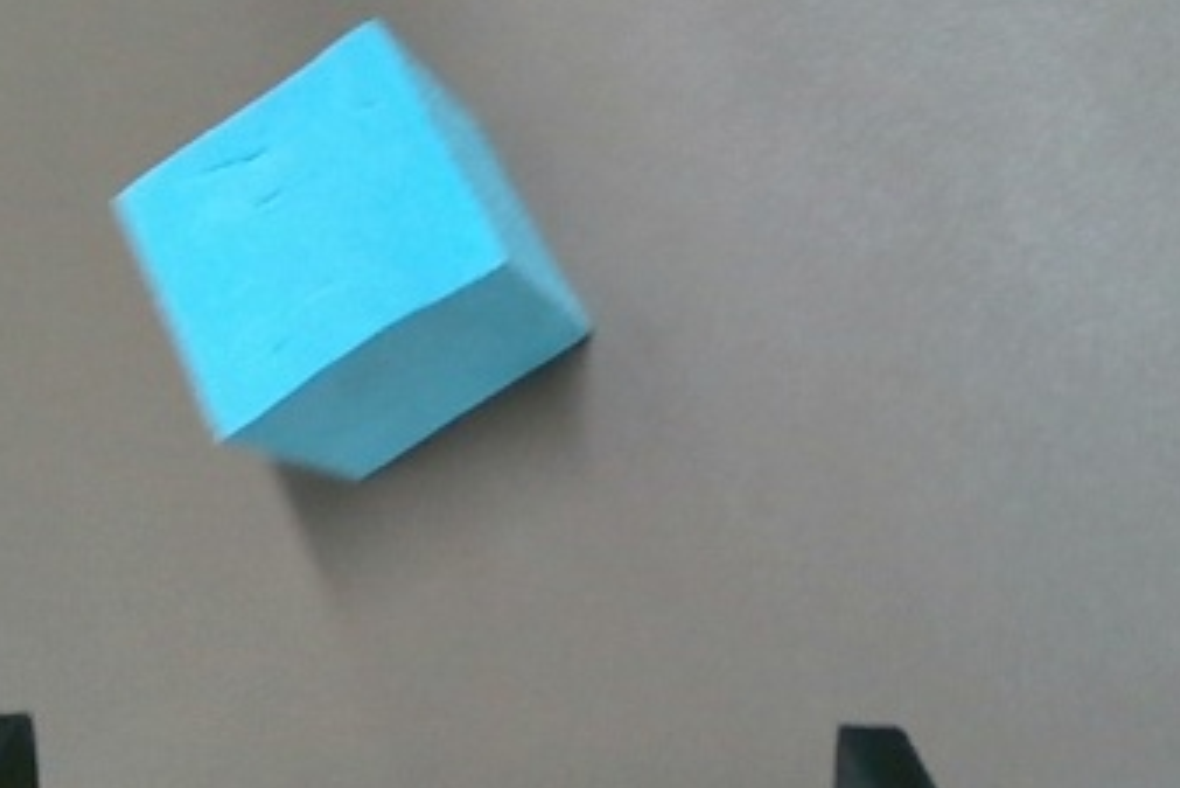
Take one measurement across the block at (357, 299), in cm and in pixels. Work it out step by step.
Physical size ≈ 7.9 cm
Edge pixels: (240, 114), (439, 428)
Apparent size = √((439 − 240)² + (428 − 114)²) = 372 px
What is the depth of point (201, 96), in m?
0.342
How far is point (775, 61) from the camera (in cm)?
30.0
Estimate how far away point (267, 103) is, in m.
0.266
